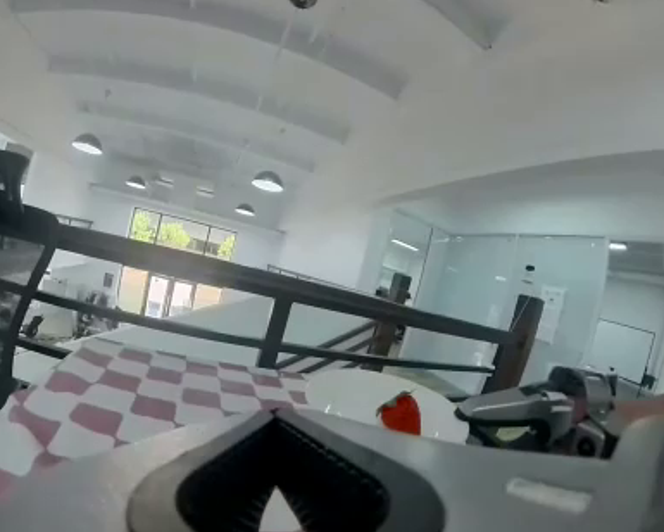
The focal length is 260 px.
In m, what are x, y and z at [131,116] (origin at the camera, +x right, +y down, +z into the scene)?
(-3.732, -3.115, 3.838)

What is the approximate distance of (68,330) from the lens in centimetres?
357.8

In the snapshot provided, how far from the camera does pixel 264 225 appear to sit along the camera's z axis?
618.0 cm

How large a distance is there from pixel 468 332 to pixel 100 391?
1493 mm

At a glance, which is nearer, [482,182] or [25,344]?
[25,344]

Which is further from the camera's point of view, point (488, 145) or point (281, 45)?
point (281, 45)

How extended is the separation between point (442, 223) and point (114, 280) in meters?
7.346

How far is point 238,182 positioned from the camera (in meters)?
5.909

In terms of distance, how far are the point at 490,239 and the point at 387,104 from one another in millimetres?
2626

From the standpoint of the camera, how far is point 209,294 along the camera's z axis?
585.0cm

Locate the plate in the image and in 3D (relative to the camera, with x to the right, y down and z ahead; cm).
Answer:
[349,398], at (2.2, 13.1, 24.7)

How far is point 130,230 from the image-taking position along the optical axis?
5.080 metres

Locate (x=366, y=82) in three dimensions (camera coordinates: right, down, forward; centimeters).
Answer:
(57.4, -251.7, 332.1)

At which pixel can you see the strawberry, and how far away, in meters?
(400, 413), 0.199 meters

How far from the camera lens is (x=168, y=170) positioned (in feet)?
17.295

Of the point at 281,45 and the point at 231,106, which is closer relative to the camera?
the point at 281,45

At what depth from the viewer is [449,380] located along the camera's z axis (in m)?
3.931

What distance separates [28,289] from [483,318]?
4776 mm

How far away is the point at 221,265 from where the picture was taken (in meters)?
0.743
